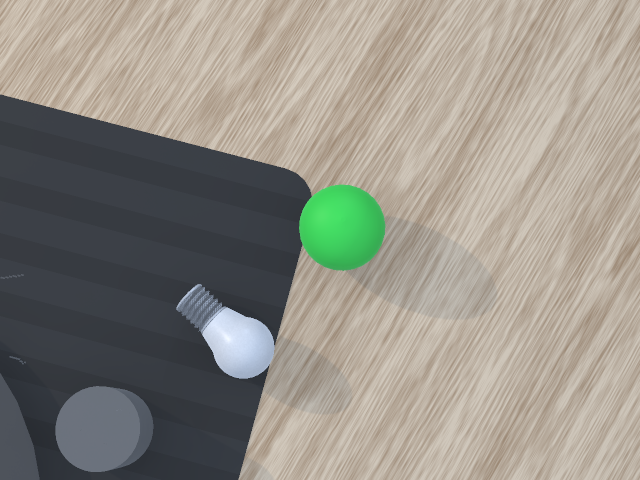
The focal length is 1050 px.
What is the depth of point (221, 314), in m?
0.48
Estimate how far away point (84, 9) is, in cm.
52.6
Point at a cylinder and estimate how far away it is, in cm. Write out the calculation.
Pixel: (103, 428)
Edges: (56, 429), (152, 429)
Size in the image = 152 - 56 = 96 px
True size ≈ 4.4 cm
Depth = focal length · true size / size in the image = 1050 · 4.4 / 96 = 48.1 cm
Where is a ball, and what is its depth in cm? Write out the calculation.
Pixel: (342, 227)
Edges: (299, 228), (384, 228)
Size in the image = 384 - 299 = 85 px
True size ≈ 3.9 cm
Depth = focal length · true size / size in the image = 1050 · 3.9 / 85 = 48.2 cm
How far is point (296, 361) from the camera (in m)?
0.50
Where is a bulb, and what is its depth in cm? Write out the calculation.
Pixel: (229, 334)
Edges: (188, 292), (264, 368)
Size in the image = √((264 - 188)² + (368 - 292)²) = 107 px
True size ≈ 5.0 cm
Depth = focal length · true size / size in the image = 1050 · 5.0 / 107 = 49.1 cm
